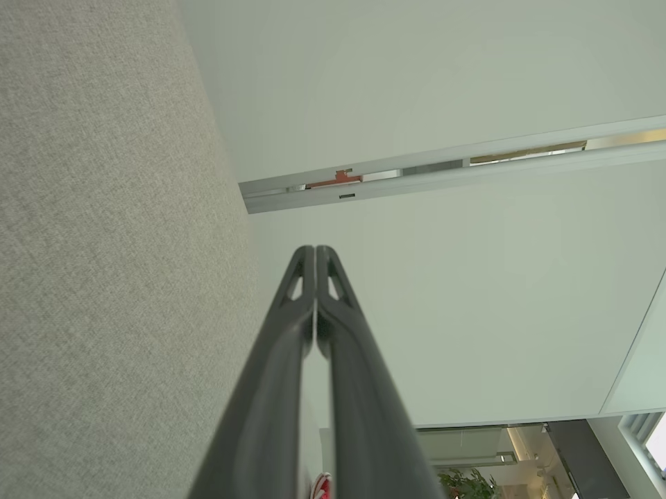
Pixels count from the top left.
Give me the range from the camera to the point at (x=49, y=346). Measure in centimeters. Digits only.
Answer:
14.8
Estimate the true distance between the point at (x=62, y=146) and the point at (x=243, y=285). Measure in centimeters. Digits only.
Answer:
24.1
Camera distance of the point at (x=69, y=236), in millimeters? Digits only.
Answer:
163
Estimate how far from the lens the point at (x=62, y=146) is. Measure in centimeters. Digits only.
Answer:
16.3
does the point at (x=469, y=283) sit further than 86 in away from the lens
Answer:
no
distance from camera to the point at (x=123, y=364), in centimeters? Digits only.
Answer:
19.1
